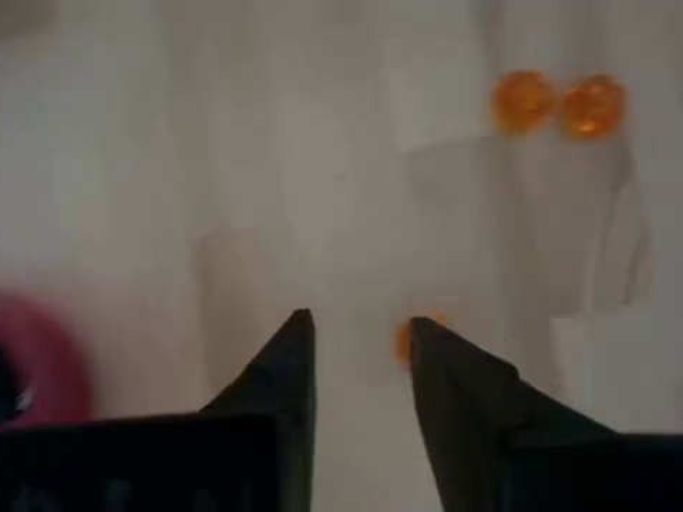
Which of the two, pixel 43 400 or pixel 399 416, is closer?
pixel 43 400

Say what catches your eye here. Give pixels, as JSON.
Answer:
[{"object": "lone orange trinket", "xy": [404, 342]}]

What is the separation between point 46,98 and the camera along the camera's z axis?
0.207 metres

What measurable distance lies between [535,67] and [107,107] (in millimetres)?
186

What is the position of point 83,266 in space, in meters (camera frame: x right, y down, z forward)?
(-0.113, 0.005, 0.202)

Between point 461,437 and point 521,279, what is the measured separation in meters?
0.134

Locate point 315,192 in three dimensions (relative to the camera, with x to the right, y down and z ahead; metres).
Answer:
(-0.011, -0.027, 0.196)

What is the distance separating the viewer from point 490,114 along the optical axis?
7.58 inches

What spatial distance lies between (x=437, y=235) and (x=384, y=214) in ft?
0.078

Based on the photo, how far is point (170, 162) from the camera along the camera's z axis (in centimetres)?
20.2

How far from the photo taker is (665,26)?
18.9 cm

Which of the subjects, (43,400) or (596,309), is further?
(596,309)

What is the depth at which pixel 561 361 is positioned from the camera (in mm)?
185

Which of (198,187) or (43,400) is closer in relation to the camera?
(43,400)

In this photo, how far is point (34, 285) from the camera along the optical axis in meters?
0.203

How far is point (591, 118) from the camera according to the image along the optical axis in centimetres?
18.5

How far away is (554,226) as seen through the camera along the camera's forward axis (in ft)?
0.618

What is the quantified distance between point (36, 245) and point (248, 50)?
127mm
